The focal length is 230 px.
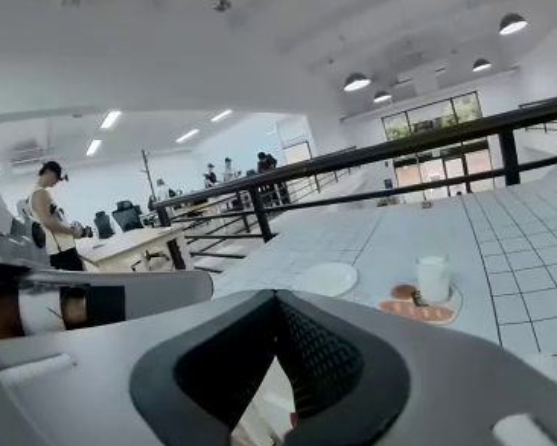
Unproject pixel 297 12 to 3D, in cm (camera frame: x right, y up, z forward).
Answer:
(31.0, 324.9, 265.4)

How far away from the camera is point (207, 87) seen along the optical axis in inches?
104.16

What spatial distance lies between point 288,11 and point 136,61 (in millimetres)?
2415

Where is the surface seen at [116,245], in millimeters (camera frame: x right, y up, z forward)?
(-1405, -249, 1799)

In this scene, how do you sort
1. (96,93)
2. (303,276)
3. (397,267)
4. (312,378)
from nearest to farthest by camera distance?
1. (312,378)
2. (397,267)
3. (303,276)
4. (96,93)

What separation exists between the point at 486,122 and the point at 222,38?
3478 millimetres

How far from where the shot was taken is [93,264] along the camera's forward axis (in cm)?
148.4

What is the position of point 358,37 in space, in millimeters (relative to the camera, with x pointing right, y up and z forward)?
(1620, 3580, 3445)

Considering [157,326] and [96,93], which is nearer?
[157,326]

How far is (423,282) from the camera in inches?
14.16

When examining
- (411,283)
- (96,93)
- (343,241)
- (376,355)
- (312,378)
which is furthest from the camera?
(96,93)

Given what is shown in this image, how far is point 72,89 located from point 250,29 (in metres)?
2.778

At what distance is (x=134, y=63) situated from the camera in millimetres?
1903

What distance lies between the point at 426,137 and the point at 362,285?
73.1 cm

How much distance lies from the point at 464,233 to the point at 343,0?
4.017 meters

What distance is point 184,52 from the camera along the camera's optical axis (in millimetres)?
2301

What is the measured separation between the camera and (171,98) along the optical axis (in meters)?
2.317

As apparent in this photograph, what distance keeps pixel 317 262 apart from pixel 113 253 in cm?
165.0

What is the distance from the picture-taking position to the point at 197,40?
2372 millimetres

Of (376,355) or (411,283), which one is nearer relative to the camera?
(376,355)

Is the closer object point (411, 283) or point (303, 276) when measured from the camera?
point (411, 283)

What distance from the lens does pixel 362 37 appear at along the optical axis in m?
3.446

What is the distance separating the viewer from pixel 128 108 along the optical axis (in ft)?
6.582
